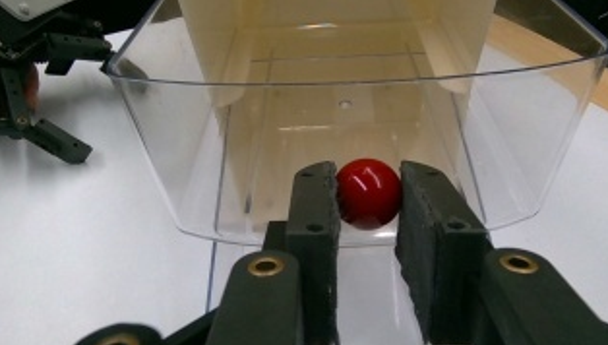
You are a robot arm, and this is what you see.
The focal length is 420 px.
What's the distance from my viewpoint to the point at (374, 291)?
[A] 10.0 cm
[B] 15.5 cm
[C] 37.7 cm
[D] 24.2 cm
D
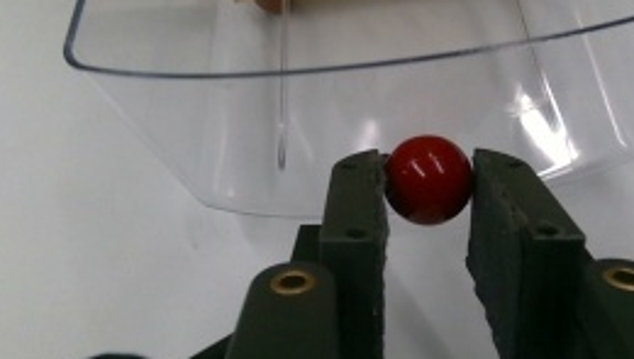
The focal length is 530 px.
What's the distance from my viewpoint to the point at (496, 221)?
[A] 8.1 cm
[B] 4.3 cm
A
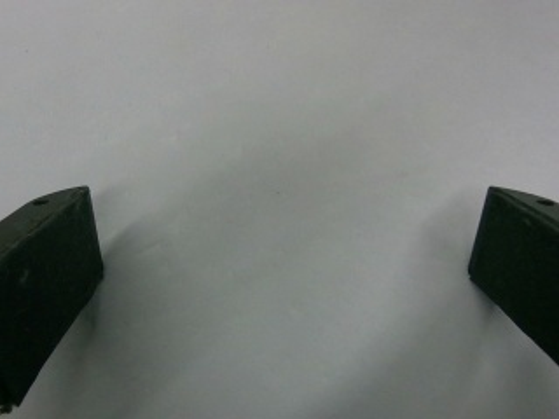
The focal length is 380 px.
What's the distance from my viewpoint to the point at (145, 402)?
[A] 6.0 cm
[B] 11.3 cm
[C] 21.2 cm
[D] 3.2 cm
B
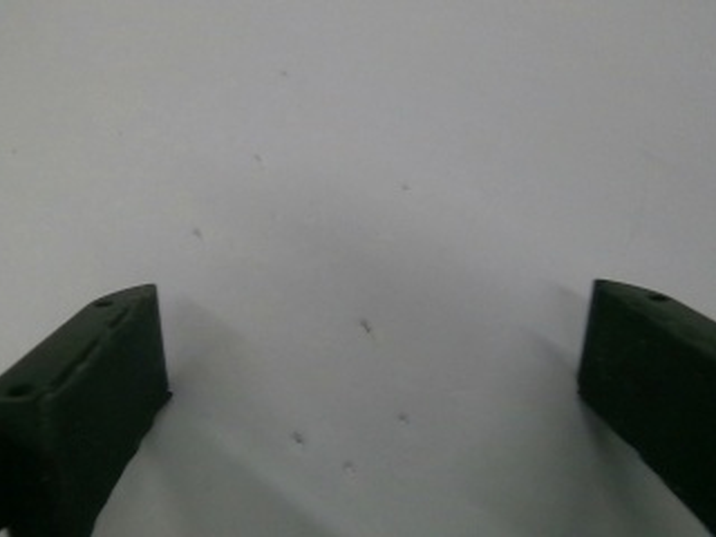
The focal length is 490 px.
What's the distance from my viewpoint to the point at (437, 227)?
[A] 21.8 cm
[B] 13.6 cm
B
